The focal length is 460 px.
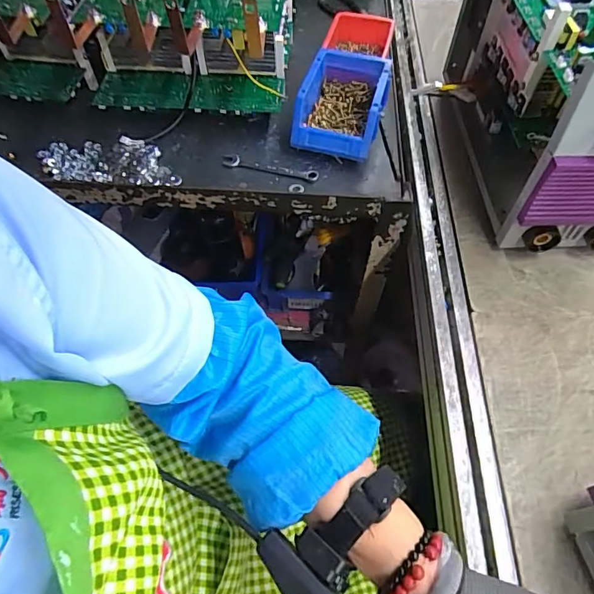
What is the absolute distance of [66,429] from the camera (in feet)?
0.758

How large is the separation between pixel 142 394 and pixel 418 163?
0.487m

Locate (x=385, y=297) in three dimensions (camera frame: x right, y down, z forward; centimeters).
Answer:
(18.8, 0.0, 96.7)

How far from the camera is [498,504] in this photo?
41.7 cm

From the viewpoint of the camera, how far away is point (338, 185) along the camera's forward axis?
1.923ft

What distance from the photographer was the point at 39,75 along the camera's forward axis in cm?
65.4

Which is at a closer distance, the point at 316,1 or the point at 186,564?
the point at 186,564

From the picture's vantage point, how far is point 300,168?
60.4 centimetres

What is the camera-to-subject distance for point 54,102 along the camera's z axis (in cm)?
63.4

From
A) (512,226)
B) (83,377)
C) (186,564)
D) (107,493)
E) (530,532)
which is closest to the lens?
(107,493)

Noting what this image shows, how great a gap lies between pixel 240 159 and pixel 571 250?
0.433 m

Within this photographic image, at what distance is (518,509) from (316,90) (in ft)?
1.830

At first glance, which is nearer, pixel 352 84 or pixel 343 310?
pixel 352 84

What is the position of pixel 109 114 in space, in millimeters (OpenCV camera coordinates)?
(-258, -252, 623)

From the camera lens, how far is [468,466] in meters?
0.433

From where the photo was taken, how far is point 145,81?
64.3 centimetres

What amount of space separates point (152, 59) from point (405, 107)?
1.251 ft

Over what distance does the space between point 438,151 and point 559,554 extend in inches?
20.26

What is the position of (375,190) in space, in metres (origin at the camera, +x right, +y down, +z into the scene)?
(0.101, -0.137, 0.576)

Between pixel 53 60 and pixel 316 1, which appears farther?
pixel 316 1

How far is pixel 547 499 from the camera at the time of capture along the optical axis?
1.351ft

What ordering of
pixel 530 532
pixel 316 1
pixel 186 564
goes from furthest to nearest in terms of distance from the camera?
pixel 316 1 → pixel 530 532 → pixel 186 564

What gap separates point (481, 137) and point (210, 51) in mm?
395
